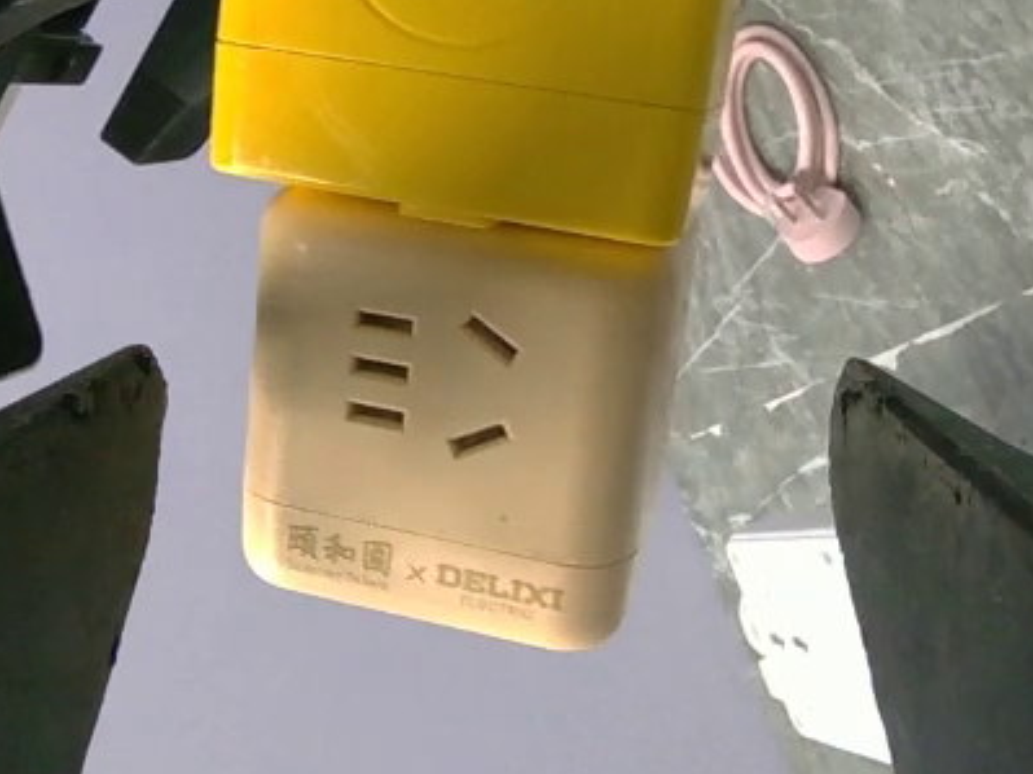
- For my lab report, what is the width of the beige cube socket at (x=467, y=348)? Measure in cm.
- 5.5 centimeters
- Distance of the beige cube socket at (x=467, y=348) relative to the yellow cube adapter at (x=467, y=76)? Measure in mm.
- 35 millimeters
